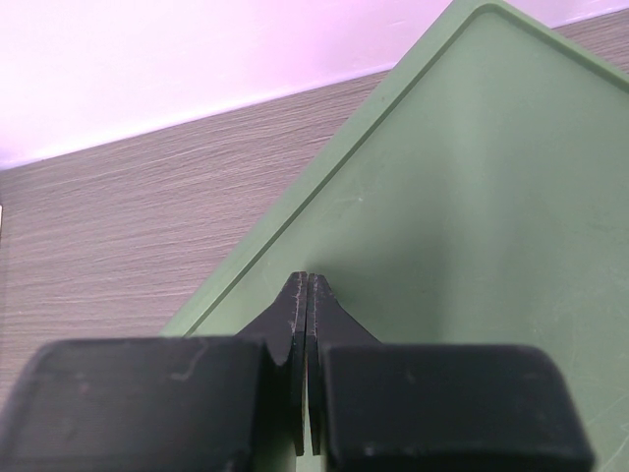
[request] Please determine whether the spot at (484,370) is closer to the camera than the spot at (305,221). Write 1 for yes and 0 for no.
[reply] 1
[request] Could you estimate how far the spot at (458,96) is from the camera, in centimeters? Number only.
[reply] 14.2
[request] The spot at (407,265) is how far from the camera, in centimeters? Number only.
[reply] 14.1
[request] Please compute the straight-line distance between the spot at (407,265) and the spot at (357,33). Answer in centimeters. Number only.
[reply] 25.3
[request] Give the depth of the spot at (357,33) relative to the camera. Answer in centimeters. Number only.
[reply] 31.9
[request] Where along the depth axis is the spot at (426,233), counting from the camera, in centimeters? Number only.
[reply] 14.1
[request] Need depth of the spot at (143,118) from the camera. Answer in centimeters. Number only.
[reply] 43.5
